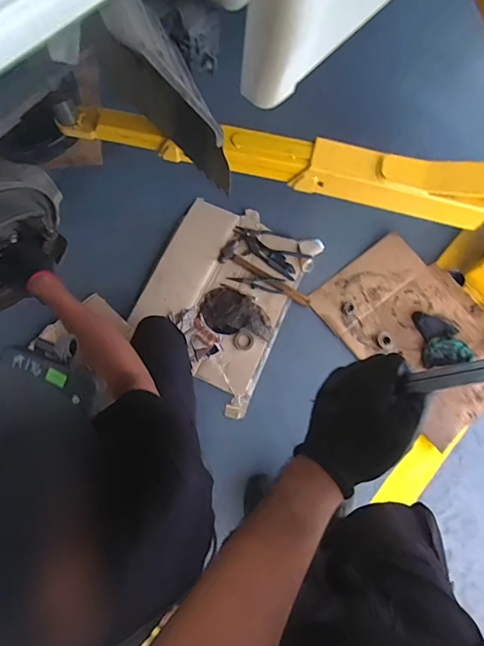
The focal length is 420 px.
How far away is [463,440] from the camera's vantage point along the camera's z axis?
137.6cm

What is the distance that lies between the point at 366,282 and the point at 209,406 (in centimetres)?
68.9

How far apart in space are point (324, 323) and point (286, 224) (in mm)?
381

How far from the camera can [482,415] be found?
1.359m

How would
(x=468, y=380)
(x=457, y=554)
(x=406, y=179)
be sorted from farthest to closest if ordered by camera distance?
1. (x=457, y=554)
2. (x=406, y=179)
3. (x=468, y=380)

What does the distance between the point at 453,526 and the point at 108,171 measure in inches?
66.73

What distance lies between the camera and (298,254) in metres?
1.470

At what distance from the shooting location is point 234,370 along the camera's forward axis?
1.361 metres

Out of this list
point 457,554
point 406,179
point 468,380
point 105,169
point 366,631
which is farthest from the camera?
point 105,169

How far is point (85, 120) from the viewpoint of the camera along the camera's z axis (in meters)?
1.204

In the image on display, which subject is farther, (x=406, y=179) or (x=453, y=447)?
(x=453, y=447)

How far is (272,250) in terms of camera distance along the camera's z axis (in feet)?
4.841

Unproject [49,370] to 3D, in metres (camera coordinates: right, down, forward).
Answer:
(-0.181, 0.044, 0.397)

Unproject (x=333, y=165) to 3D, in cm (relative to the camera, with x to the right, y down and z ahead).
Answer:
(23.6, -40.5, 109.0)

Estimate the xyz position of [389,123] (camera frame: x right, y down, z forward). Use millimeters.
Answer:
(636, -858, 1824)

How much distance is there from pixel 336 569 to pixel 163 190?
1.327 meters

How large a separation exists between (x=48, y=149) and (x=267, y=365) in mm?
1114

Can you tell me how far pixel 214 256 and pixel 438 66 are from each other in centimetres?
108.8

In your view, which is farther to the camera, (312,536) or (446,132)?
(446,132)

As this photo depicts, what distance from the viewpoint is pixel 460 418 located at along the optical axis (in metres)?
1.375

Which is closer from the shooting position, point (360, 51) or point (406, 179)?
point (406, 179)

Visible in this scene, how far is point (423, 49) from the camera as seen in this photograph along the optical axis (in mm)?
1563

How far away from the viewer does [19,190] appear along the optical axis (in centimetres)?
80.4
